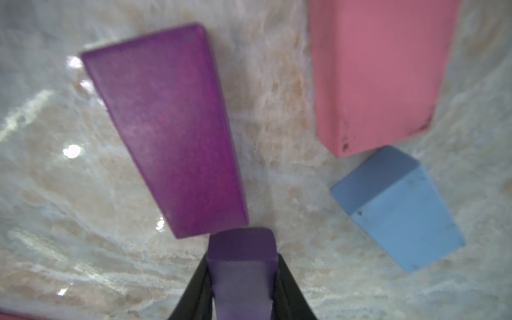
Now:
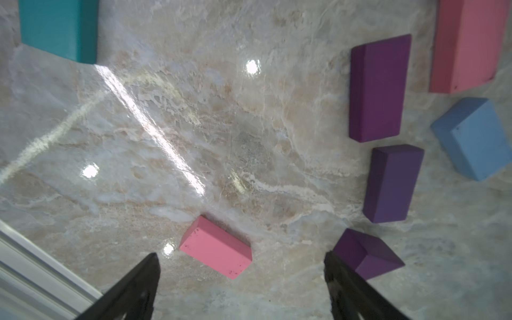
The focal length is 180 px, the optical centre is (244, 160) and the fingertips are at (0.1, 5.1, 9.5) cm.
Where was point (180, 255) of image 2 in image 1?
out of view
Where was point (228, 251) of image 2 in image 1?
out of view
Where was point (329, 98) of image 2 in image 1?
[114, 154]
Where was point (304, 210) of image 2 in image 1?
[154, 296]
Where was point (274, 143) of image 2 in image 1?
[47, 224]
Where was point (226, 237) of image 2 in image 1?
out of view
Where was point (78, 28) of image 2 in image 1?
out of view
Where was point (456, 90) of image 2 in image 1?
[349, 152]
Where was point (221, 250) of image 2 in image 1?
out of view
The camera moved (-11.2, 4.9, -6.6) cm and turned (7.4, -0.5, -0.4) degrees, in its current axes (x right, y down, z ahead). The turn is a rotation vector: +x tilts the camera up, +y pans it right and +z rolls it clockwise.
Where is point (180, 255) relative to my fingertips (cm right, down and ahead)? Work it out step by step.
In image 1: out of view, so can't triangulate
Depth by eye ~ 17.6 cm
Right of the camera ~ -6.3 cm
Down from the camera ~ 8.8 cm
From the fingertips = (right, down, depth) - fingertips = (-6.3, 8.8, 17.6) - (0.1, 5.1, 9.5) = (-6.4, 3.7, 8.1) cm
Would closing now pinch that exact spot? no
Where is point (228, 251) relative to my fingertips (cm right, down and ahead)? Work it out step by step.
In image 1: out of view, so can't triangulate
Depth by eye ~ 15.9 cm
Right of the camera ~ -1.4 cm
Down from the camera ~ 7.6 cm
From the fingertips = (right, down, depth) - fingertips = (-1.4, 7.6, 15.9) - (0.1, 5.1, 9.5) = (-1.5, 2.5, 6.4) cm
Would closing now pinch that exact spot? no
